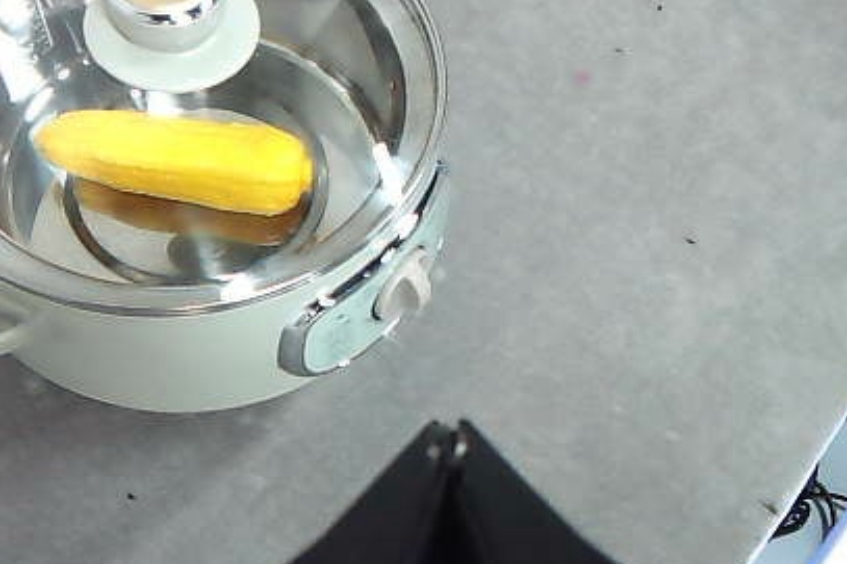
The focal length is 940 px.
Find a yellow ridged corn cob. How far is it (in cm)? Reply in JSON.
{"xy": [217, 165], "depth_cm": 44.9}
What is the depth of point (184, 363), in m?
0.407
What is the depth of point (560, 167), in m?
0.585
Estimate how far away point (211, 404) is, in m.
0.451
